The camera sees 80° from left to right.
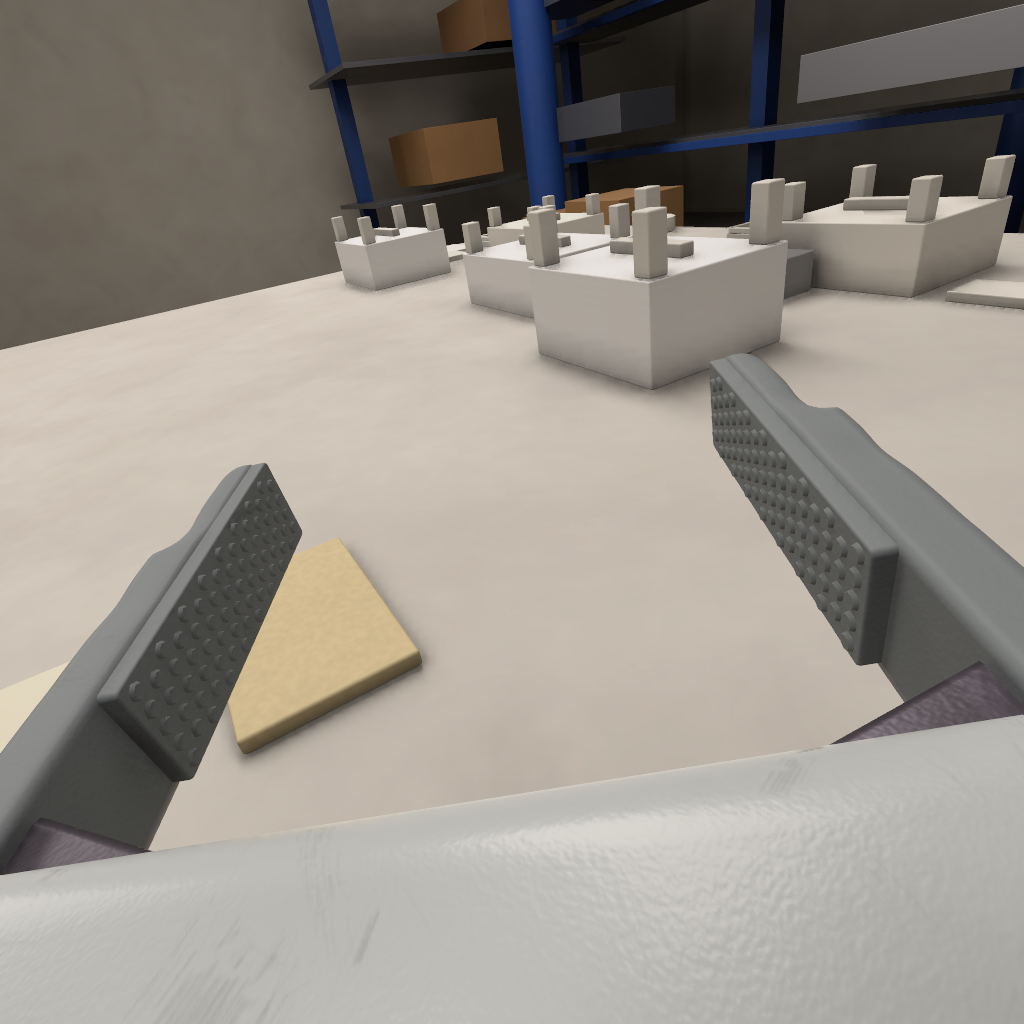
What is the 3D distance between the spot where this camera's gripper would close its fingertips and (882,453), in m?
0.082

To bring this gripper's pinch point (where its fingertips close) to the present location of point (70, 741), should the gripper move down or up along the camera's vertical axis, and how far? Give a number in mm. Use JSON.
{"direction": "down", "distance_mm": 45}

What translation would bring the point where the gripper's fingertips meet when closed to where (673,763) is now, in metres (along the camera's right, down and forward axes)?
(0.069, 0.114, 0.094)

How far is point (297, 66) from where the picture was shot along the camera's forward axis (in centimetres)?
498.7

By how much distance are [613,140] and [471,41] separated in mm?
2778

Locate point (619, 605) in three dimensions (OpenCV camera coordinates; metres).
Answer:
(0.058, 0.050, 0.324)

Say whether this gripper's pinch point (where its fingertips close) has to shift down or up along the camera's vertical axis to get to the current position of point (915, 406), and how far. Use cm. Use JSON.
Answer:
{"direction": "up", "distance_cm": 6.8}

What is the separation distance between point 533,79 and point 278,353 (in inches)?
139.28

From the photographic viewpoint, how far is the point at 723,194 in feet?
22.952

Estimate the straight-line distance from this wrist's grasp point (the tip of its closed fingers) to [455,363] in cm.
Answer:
62.9

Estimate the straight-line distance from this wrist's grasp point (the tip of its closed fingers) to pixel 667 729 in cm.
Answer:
16.6

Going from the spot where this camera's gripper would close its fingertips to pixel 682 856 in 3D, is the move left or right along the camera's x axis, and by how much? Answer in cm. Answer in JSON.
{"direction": "right", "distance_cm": 1.7}

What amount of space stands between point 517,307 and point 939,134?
613.2 cm

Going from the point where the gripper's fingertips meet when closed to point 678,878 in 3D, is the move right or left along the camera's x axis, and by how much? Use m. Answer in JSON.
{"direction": "right", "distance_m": 0.016}

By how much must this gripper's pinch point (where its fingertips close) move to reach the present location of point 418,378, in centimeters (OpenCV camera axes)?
(-10.6, -14.4, 57.2)

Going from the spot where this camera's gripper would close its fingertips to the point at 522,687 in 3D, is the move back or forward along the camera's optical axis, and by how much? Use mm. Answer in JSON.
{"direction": "forward", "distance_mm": 139}

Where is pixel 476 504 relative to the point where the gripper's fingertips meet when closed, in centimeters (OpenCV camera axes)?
(-2.1, 0.8, 29.4)

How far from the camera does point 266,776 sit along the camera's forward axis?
0.263 meters

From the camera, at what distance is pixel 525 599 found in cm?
34.0

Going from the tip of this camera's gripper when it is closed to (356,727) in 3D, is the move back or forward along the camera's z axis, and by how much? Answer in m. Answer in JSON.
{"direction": "forward", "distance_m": 0.133}
